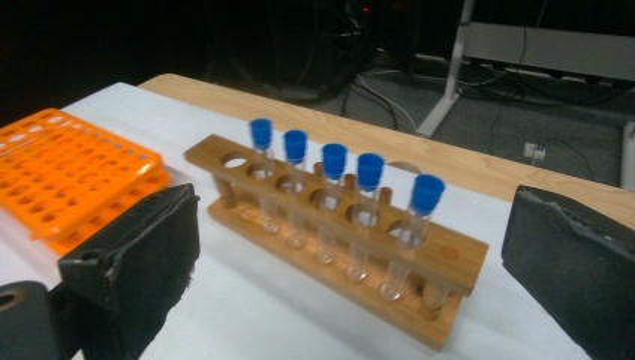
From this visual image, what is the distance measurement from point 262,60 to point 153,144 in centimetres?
128.6

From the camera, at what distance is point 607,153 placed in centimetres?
130.6

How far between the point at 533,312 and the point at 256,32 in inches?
61.92

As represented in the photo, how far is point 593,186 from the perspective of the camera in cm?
36.0

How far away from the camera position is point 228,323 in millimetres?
253

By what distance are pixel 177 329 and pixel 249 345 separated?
0.198 feet

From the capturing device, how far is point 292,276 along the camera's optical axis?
279mm

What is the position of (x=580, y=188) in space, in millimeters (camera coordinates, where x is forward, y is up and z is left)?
(360, -10, -294)

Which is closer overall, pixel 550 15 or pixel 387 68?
pixel 550 15

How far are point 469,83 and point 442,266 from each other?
1.863 metres

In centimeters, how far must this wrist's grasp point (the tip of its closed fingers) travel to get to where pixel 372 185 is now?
8.5

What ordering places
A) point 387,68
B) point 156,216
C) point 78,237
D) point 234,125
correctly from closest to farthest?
point 156,216 < point 78,237 < point 234,125 < point 387,68

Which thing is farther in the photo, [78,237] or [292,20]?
[292,20]

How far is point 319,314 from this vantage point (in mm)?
253

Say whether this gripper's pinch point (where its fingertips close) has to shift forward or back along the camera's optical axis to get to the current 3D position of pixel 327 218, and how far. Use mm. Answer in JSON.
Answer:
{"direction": "forward", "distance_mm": 102}

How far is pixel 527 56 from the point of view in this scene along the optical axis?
1.378 m

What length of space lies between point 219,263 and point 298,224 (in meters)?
0.087

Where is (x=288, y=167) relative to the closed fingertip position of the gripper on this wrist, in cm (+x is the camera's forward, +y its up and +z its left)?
(11.6, 1.5, 2.9)

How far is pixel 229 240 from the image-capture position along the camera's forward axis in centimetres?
31.4

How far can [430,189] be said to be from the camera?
0.556 ft

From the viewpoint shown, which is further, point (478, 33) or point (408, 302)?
point (478, 33)

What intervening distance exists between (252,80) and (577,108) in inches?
62.30

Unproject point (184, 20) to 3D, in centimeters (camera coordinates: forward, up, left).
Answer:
(148.2, 72.8, 60.4)

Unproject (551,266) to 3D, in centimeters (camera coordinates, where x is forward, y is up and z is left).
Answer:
(7.4, -2.0, -5.4)

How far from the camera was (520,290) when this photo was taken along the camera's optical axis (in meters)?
0.256

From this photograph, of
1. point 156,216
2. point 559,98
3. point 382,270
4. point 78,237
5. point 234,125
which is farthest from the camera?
point 559,98

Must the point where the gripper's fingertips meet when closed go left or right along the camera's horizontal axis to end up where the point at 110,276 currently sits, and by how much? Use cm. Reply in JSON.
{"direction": "left", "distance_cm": 4.5}
